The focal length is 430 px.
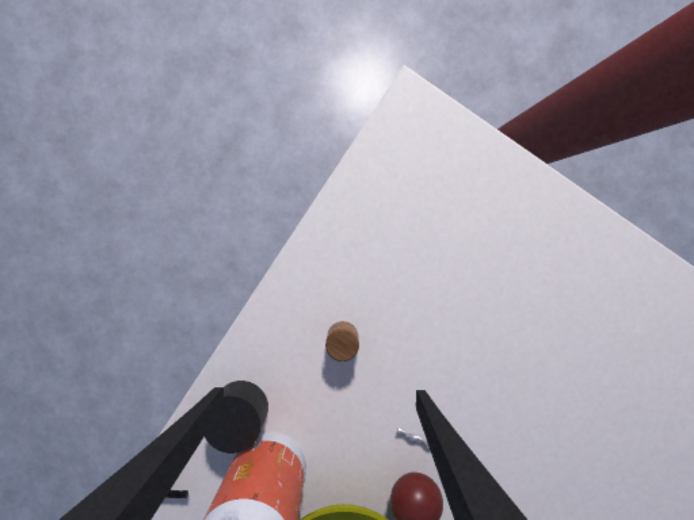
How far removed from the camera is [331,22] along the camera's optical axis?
0.97 metres

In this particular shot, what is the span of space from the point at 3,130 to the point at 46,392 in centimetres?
62.1

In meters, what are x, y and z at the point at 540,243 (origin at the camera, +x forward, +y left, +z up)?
(0.332, -0.149, 0.013)

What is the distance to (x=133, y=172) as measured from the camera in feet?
3.27

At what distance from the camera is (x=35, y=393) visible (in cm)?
103.9

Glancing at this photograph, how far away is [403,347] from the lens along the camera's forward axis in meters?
0.34

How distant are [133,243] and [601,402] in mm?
980

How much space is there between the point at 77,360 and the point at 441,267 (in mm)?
1028

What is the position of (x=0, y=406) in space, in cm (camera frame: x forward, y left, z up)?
(104.1, 83.6, -35.5)

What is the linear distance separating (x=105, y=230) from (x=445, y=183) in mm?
933

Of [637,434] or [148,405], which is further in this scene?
[148,405]

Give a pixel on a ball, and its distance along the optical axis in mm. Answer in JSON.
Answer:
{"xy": [416, 497], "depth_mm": 311}

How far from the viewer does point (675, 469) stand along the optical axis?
0.35 metres

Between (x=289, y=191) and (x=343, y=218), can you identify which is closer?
(x=343, y=218)

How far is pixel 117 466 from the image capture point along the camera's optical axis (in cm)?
105.3

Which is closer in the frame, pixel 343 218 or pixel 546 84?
pixel 343 218

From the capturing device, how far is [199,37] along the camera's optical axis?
38.31 inches

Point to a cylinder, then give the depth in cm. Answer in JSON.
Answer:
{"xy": [342, 341], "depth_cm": 31.1}

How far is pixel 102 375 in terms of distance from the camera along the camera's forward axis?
1.03 metres
